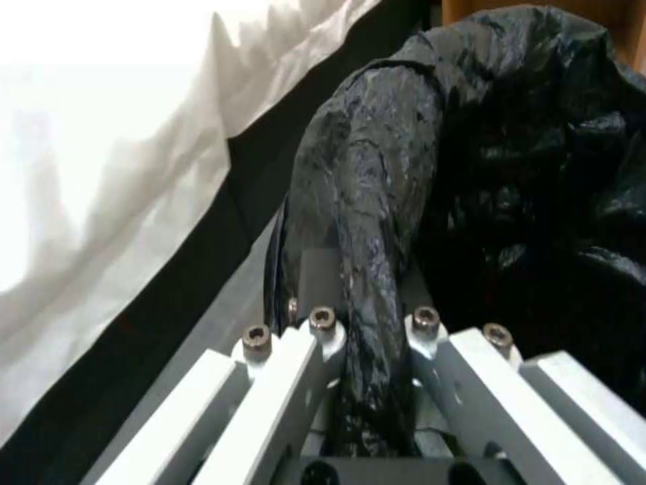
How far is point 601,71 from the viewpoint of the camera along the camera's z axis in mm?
143

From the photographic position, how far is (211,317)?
0.389m

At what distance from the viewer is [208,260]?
1.275 ft

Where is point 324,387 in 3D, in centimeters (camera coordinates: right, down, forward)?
(0.1, 3.1, 9.2)

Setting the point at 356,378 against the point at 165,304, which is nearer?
the point at 356,378

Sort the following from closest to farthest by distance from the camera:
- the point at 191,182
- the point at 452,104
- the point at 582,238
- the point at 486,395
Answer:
the point at 486,395 < the point at 452,104 < the point at 582,238 < the point at 191,182

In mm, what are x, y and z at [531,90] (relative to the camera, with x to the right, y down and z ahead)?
(96, -52, 147)

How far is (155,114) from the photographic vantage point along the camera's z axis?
0.751 feet

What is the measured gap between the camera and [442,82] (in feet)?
0.425

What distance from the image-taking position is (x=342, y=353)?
0.092m

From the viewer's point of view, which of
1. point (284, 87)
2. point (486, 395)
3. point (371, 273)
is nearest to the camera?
point (486, 395)

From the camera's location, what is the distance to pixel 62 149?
0.191 m

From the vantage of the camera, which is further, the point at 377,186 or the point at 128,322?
the point at 128,322

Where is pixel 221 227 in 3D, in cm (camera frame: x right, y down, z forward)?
(-12.2, -1.3, 40.0)

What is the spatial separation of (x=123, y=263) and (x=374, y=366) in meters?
0.225

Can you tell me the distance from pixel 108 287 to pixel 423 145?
9.18 inches

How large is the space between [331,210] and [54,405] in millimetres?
261

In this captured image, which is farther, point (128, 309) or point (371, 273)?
point (128, 309)

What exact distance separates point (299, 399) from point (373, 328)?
0.083 ft

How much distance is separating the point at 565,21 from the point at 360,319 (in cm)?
14.1

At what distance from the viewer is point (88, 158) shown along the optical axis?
202 millimetres

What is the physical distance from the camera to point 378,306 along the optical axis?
0.091m

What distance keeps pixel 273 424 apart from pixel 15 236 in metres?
0.199
